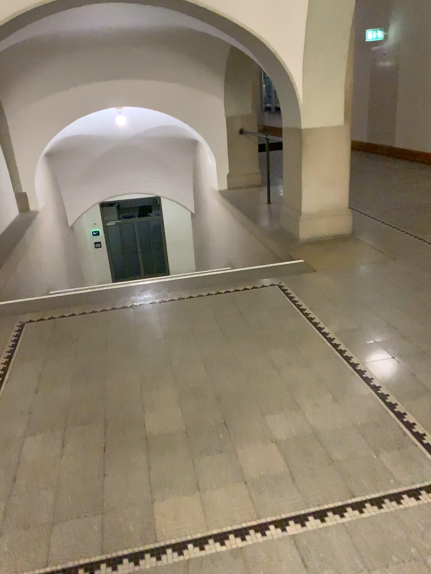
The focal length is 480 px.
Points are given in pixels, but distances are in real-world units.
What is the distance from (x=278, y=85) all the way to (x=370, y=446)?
3.73m

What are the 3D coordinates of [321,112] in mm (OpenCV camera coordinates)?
(1045, -1657, 4672)

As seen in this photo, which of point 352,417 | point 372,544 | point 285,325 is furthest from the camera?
point 285,325

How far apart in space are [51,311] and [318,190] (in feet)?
9.59

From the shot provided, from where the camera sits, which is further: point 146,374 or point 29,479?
point 146,374

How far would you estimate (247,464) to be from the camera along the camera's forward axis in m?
2.11

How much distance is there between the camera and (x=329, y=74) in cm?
455

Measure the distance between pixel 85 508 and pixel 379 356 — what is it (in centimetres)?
181

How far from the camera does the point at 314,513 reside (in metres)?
1.84

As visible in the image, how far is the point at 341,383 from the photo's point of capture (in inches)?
103

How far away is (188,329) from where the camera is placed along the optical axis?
3.39 meters

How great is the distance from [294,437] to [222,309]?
153cm

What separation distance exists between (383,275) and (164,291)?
1.85 meters

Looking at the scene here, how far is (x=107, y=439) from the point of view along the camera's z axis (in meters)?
2.33

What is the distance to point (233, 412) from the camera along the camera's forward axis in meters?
2.46

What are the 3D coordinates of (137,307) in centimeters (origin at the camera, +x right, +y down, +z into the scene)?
(-62, 21, 381)

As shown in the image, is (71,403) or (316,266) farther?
(316,266)

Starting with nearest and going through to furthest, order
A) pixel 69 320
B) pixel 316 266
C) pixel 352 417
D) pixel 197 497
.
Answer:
pixel 197 497 < pixel 352 417 < pixel 69 320 < pixel 316 266

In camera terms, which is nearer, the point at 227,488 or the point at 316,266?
the point at 227,488

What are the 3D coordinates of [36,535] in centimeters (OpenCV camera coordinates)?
(-69, 98, 183)

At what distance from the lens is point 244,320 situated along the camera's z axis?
3.45m

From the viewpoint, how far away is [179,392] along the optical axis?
2.67 meters

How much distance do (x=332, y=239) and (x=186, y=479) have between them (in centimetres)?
348
